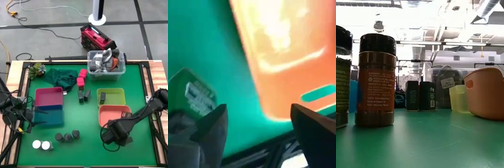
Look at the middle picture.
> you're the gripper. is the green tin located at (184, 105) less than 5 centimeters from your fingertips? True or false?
false
